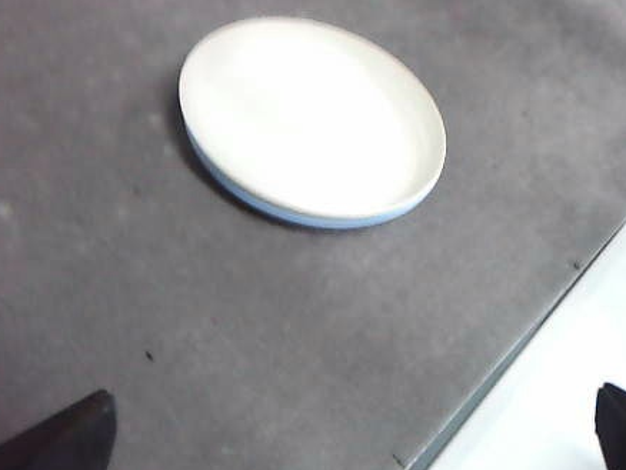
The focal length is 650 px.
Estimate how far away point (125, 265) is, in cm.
41.0
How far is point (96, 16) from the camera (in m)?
0.524
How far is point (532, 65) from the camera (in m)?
0.636
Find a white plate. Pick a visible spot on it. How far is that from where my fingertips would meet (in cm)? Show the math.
Where the fingertips would meet: pixel (363, 405), depth ~ 12.3 cm
White plate: pixel (307, 119), depth ~ 51.0 cm
Forward = object depth - fingertip depth = 51.0 - 12.3 = 38.7 cm
Right of the fingertips ~ -4.0 cm
Down from the fingertips ~ -13.2 cm
Total distance = sqrt(forward**2 + right**2 + down**2) = sqrt(38.7**2 + (-4.0)**2 + (-13.2)**2) = 41.1 cm
